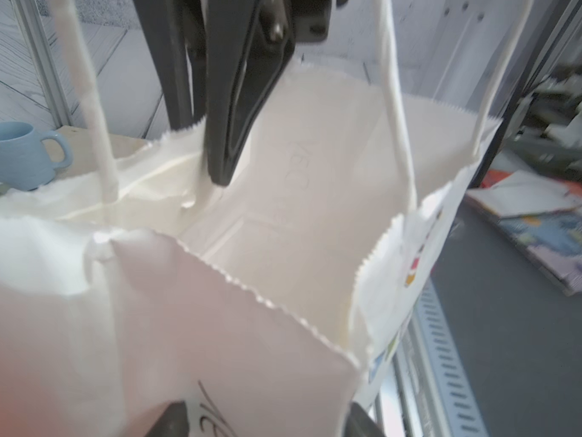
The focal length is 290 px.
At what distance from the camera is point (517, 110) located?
612 millimetres

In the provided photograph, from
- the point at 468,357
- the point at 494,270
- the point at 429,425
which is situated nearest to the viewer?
the point at 429,425

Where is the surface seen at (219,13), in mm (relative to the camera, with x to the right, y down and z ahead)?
(-24, -62, 99)

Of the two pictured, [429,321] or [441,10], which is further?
[441,10]

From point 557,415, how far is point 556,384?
1.65 inches

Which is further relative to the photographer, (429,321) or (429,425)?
(429,321)

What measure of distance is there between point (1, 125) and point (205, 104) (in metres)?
0.570

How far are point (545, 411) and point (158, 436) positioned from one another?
444 mm

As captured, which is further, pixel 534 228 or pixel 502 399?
pixel 534 228

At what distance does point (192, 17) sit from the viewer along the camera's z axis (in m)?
0.113

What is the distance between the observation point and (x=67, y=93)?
2.122 ft

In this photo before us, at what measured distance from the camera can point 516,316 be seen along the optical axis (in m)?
0.445

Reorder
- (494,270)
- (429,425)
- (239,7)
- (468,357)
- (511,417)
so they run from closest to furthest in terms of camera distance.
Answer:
(239,7) < (429,425) < (511,417) < (468,357) < (494,270)

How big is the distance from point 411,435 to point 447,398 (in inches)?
2.68

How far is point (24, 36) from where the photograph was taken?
0.564m

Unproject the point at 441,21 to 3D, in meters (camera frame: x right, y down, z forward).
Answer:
(0.262, -0.327, 0.593)

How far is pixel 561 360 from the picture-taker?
400 mm

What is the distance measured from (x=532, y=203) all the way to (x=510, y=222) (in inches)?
3.82

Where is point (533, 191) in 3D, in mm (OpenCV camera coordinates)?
(517, -50, 703)

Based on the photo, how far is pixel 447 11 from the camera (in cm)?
58.4

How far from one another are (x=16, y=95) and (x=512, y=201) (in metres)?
1.045

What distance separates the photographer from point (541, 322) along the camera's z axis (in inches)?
17.51

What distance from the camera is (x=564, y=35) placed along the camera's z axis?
0.564 m
